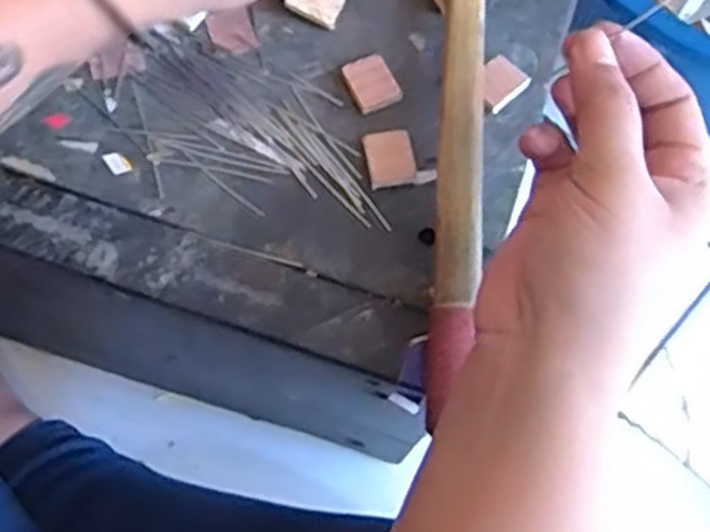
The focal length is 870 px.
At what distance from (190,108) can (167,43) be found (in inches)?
1.44

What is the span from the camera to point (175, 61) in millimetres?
399

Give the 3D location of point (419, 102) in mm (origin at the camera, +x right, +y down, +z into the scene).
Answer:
(30, -75, 400)

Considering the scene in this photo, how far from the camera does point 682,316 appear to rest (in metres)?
0.59

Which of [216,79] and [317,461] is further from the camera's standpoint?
[317,461]

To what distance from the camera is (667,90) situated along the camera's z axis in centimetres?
29.2

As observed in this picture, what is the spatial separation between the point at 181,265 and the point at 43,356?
9.40 inches

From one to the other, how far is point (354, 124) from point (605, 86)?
147mm

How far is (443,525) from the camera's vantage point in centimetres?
26.8

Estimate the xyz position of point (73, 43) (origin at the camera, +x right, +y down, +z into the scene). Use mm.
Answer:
(-104, -83, 320)

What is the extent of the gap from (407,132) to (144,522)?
233 millimetres

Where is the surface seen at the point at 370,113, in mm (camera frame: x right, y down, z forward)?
(7, -69, 394)

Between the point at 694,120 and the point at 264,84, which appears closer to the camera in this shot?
the point at 694,120

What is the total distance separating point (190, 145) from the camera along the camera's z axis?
0.38m

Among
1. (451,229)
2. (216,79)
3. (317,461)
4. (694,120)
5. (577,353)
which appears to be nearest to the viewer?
(577,353)

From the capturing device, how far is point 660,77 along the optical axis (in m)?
0.29

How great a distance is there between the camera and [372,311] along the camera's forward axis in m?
0.36

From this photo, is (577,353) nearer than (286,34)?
Yes

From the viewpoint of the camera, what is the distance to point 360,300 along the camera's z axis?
36.2 cm

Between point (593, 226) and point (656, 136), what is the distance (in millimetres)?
60

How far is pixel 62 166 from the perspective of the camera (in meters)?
0.38

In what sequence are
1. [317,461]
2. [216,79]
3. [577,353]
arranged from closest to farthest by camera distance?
[577,353] → [216,79] → [317,461]

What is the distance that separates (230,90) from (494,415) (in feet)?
0.68
